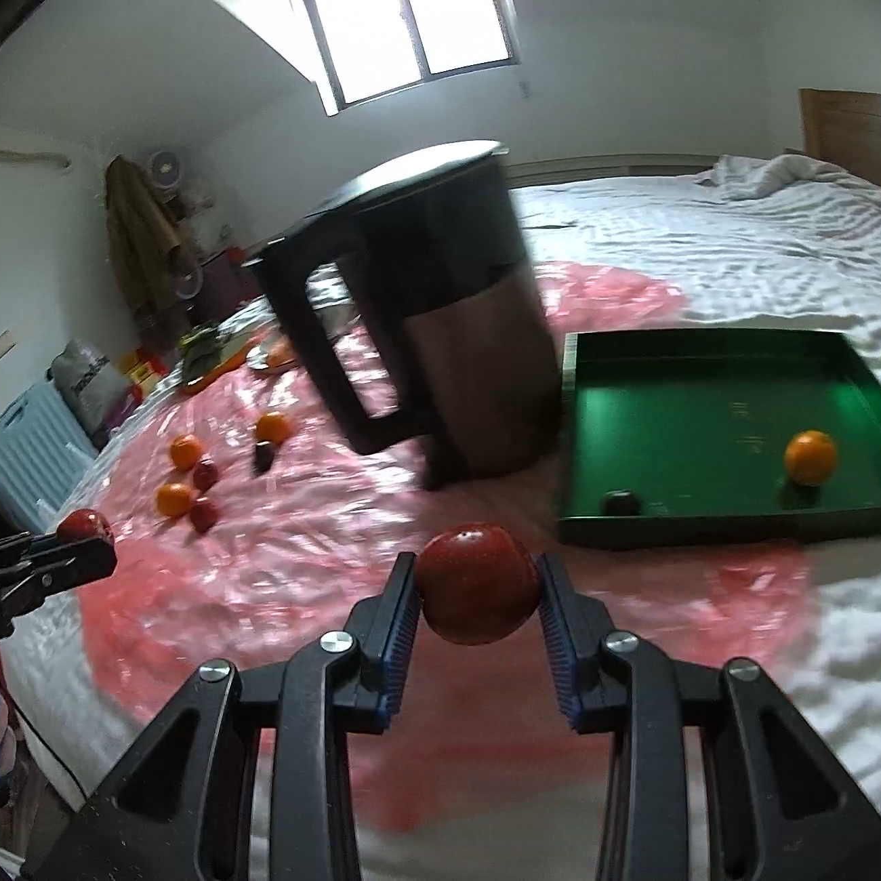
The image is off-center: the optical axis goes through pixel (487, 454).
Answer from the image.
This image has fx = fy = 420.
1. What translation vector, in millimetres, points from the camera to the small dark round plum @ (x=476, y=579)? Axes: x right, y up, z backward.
(-1, -30, -97)
